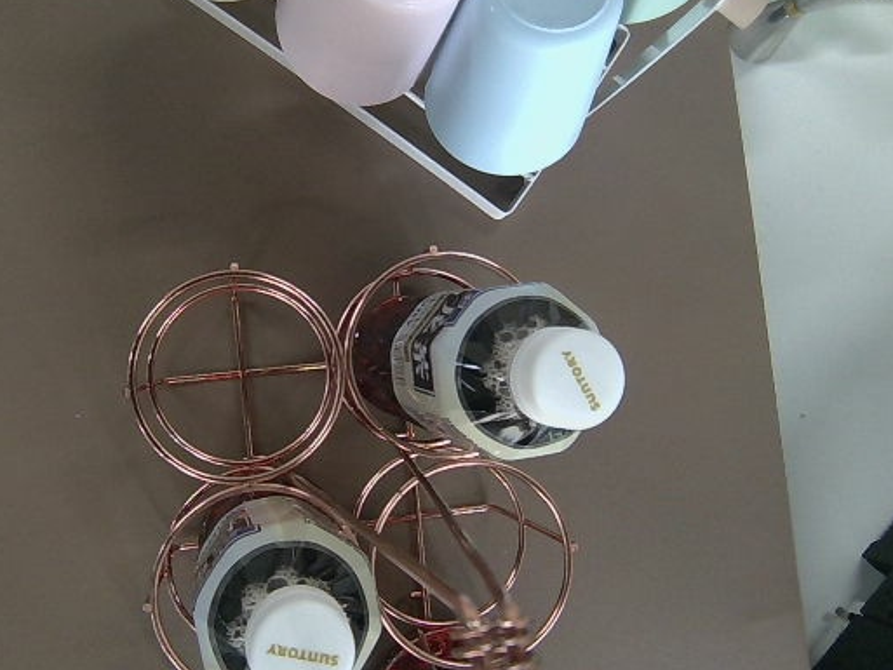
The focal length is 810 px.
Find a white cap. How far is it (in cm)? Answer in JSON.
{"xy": [566, 371], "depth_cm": 23.7}
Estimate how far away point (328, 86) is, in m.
0.363
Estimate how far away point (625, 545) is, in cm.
46.4
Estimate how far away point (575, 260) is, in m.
0.467
